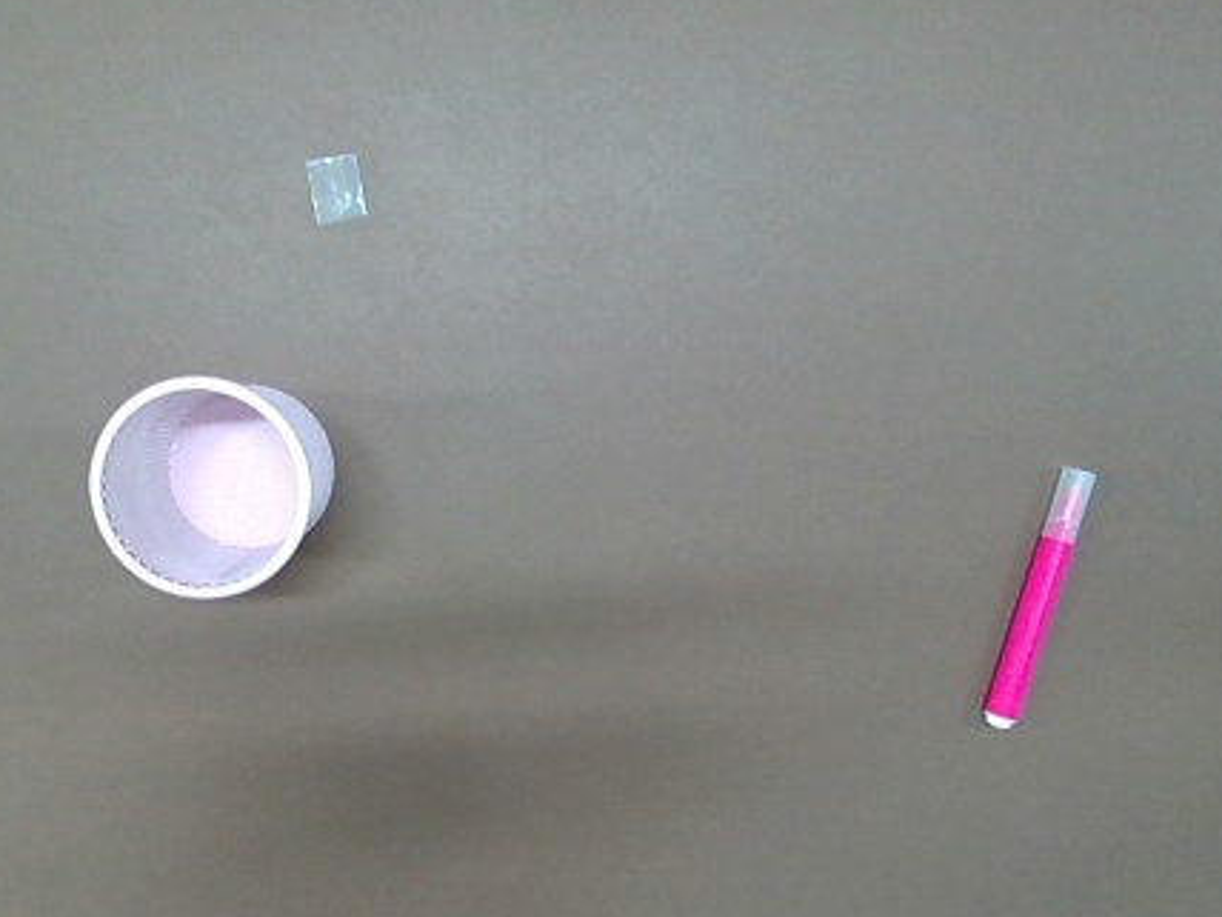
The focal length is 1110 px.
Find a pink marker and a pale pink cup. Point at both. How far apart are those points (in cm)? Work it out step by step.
Pink marker: pixel (1037, 598), depth: about 53.5 cm
Pale pink cup: pixel (209, 487), depth: about 53.2 cm
Offset in the image plane: about 40.4 cm
Depth offset = 53.5 - 53.2 = 0.3 cm
Total distance = sqrt(offset in the image plane^2 + depth offset^2) = sqrt(40.4^2 + 0.3^2) = 40.4 cm
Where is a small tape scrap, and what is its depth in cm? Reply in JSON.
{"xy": [338, 192], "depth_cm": 51.2}
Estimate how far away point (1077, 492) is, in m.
0.529
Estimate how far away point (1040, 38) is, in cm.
49.3
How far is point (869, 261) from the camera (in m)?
0.513
